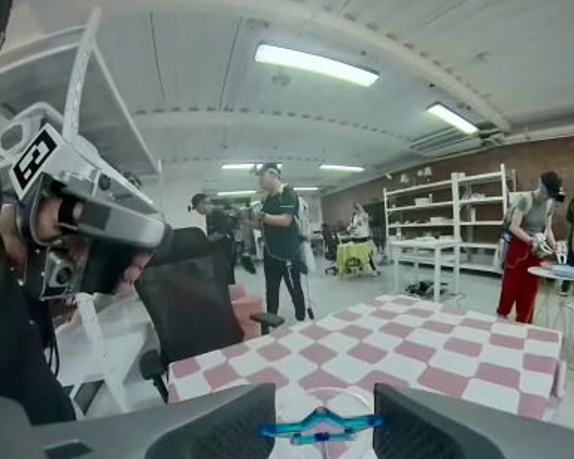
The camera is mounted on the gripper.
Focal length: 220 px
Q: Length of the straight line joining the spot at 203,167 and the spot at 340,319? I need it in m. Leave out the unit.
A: 5.53
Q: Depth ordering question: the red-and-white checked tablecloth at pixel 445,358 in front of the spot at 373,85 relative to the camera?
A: Yes
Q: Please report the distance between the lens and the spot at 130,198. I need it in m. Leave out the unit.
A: 1.52
